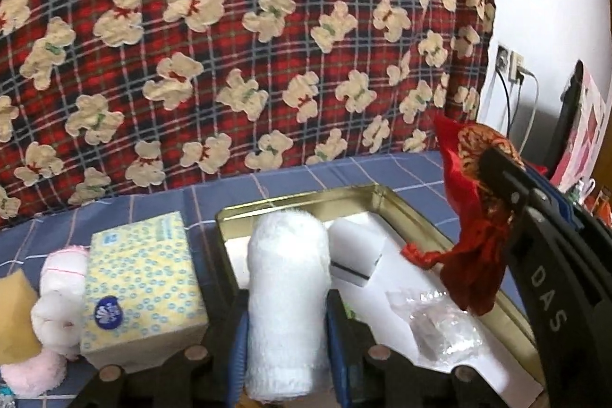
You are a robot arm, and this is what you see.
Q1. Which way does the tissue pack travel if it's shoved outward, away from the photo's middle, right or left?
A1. Left

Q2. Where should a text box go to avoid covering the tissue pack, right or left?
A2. Right

